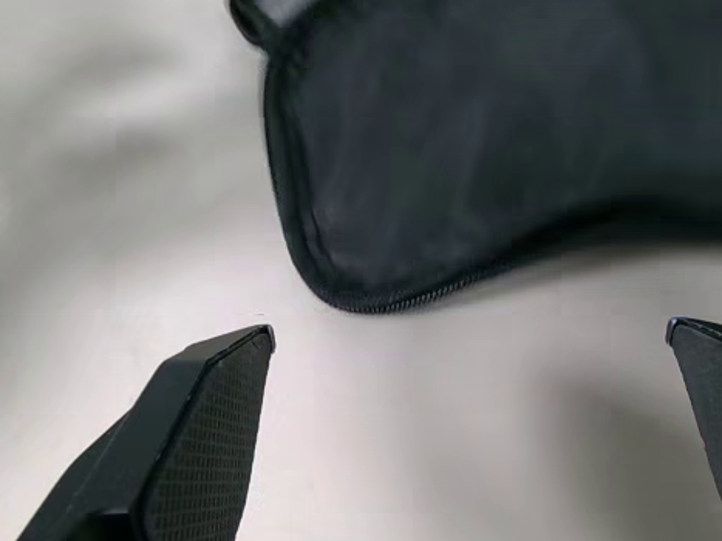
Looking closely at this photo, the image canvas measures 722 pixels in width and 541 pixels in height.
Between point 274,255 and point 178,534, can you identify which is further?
point 274,255

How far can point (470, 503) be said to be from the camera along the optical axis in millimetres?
138

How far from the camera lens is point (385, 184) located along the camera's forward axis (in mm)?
197

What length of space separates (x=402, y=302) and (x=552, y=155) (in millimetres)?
59

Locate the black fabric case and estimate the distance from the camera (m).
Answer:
(582, 90), 0.175 m

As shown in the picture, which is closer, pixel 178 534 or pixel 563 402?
pixel 178 534

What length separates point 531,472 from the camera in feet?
0.438

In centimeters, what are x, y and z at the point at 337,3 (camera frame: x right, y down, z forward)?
(-0.9, -10.7, 24.9)

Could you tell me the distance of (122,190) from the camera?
271 millimetres

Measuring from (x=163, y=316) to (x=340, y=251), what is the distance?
0.241 feet

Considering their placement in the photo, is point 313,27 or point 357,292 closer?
point 357,292

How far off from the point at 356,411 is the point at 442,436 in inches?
1.04

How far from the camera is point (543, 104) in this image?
0.179 meters

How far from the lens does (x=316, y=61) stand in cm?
24.1

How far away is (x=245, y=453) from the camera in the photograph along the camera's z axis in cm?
9.0

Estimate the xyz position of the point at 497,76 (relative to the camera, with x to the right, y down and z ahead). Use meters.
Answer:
(0.044, -0.062, 0.194)

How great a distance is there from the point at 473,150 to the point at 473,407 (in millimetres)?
79

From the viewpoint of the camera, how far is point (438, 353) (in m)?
0.162
